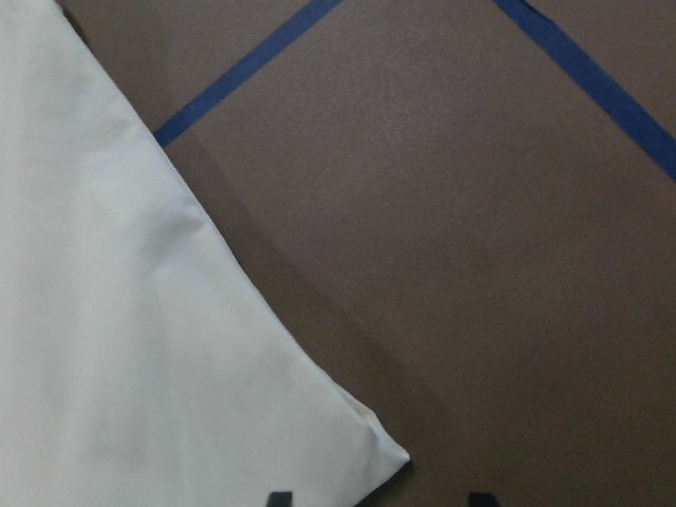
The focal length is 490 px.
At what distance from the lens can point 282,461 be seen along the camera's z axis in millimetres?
178

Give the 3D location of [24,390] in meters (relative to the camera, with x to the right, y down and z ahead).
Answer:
(-0.136, 0.060, 0.211)

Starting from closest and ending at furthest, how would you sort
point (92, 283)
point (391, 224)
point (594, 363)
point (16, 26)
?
point (594, 363) → point (391, 224) → point (92, 283) → point (16, 26)

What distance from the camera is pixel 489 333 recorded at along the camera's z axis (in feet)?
0.555

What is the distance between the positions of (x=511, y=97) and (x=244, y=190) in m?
0.111

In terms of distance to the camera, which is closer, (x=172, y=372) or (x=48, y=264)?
(x=172, y=372)

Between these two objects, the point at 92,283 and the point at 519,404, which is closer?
the point at 519,404

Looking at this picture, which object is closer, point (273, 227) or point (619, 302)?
point (619, 302)

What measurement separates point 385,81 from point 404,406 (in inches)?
4.94

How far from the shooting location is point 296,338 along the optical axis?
18.7 centimetres

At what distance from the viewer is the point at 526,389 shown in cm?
16.3

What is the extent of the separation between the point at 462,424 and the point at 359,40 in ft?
0.508

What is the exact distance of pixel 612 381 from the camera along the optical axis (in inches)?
6.18

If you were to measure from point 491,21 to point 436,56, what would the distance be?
24mm

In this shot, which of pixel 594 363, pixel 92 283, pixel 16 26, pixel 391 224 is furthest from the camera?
pixel 16 26

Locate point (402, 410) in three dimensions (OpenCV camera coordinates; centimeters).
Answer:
(2.2, 5.6, 17.2)

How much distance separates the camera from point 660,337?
0.156 metres

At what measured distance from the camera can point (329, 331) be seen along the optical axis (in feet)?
0.604

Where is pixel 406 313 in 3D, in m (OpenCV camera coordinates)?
(0.024, 0.022, 0.178)

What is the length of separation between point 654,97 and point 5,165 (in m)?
0.271

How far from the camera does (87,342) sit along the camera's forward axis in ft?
0.681

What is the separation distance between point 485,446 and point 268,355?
8.3cm

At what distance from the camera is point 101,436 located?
19.8 cm
